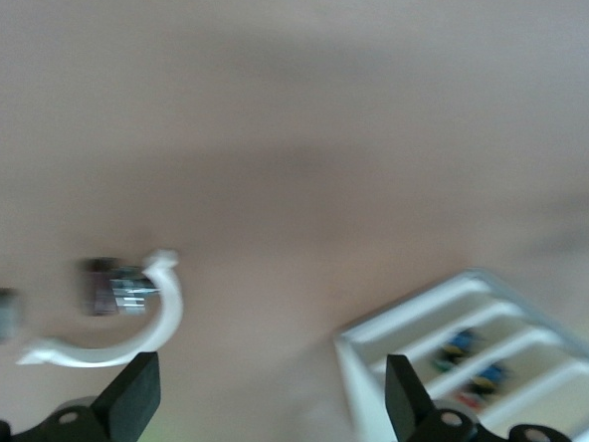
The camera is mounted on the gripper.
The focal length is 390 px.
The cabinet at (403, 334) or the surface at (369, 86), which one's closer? surface at (369, 86)
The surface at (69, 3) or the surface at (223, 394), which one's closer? surface at (69, 3)
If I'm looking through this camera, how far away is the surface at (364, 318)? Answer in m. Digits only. 0.645
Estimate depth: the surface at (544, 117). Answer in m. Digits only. 0.584
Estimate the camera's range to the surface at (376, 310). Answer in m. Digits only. 0.648
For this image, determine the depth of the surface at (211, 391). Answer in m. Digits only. 0.589
